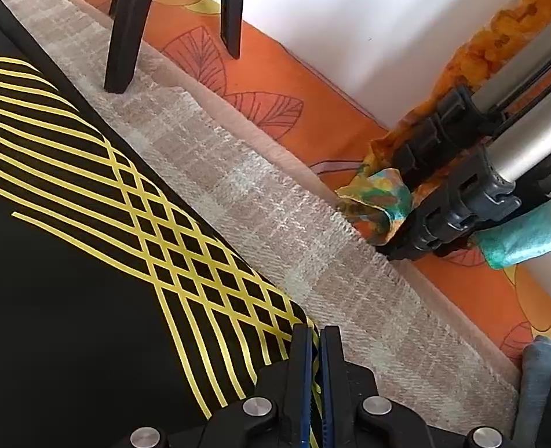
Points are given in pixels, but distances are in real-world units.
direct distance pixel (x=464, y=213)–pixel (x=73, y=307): 0.169 metres.
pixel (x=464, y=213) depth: 0.145 metres.
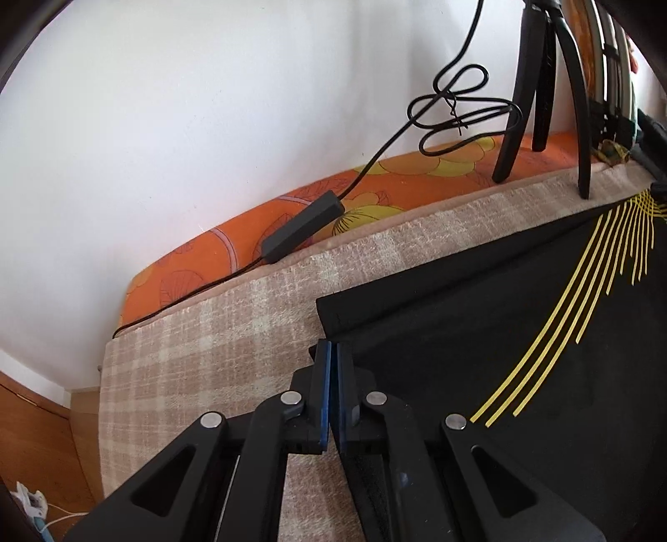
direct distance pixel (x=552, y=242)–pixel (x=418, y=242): 0.110 metres.
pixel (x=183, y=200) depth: 0.252 metres.
